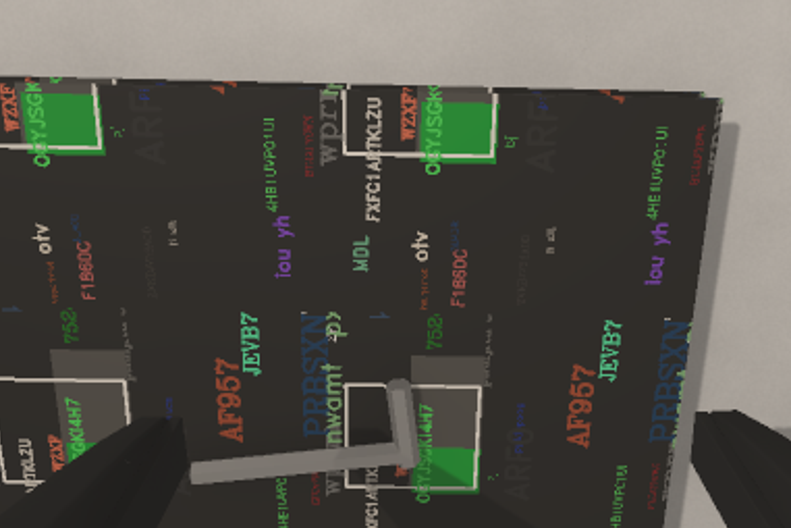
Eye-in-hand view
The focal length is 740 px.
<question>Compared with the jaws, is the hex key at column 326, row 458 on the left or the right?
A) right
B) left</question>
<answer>B</answer>
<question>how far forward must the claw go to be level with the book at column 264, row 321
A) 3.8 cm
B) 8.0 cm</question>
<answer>A</answer>
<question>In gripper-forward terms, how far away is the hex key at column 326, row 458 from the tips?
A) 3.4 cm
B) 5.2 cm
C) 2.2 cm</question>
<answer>A</answer>
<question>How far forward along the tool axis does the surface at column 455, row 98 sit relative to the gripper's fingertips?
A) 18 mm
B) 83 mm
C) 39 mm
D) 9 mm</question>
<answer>C</answer>
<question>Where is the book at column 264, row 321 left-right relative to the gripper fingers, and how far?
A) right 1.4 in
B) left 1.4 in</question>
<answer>B</answer>
